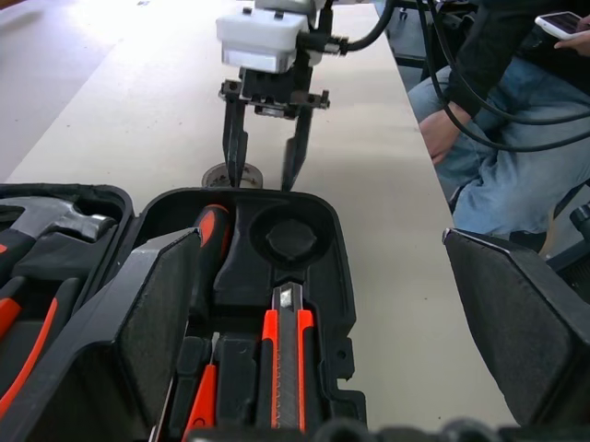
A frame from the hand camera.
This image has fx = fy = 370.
Operator: Camera distance of the surface at column 481, row 179? A rough figure will do. Reply in plain English.
Robot: Roughly 101 cm.
Operator: Find the depth of the surface at column 477, row 168. A rough figure will do. Reply in plain English.
Robot: Around 102 cm.
Operator: What depth would a depth sensor at the camera report for the surface at column 14, row 157? A rough figure will do. Reply in plain English.
Robot: It's about 33 cm away.
Operator: Is the surface at column 97, row 219 further back in the scene than the surface at column 542, row 273?
Robot: yes
Operator: What's the depth of the surface at column 547, row 310 in this frame? A rough figure will do. Reply in plain English.
Robot: Close to 6 cm.
Operator: The surface at column 582, row 330 is how far from the camera? A rough figure will do. Reply in plain English.
Robot: Approximately 6 cm.
